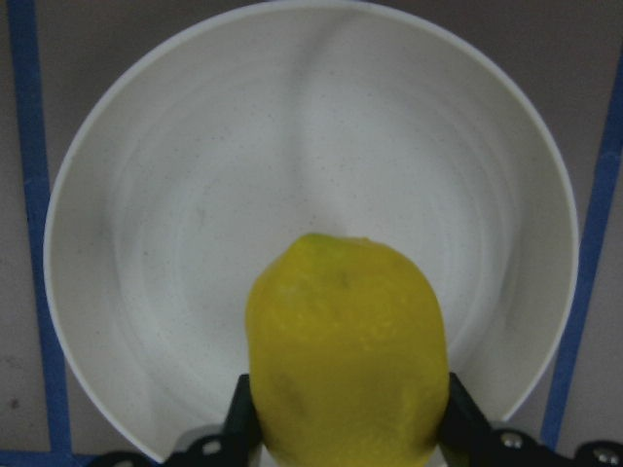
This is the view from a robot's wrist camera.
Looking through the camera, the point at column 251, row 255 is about 18.7 cm away.
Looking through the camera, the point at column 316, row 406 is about 12.2 cm away.
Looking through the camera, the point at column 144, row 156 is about 17.0 cm away.
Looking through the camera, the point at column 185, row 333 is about 19.3 cm away.
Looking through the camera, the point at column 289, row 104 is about 17.1 cm away.
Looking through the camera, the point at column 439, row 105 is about 16.9 cm away.
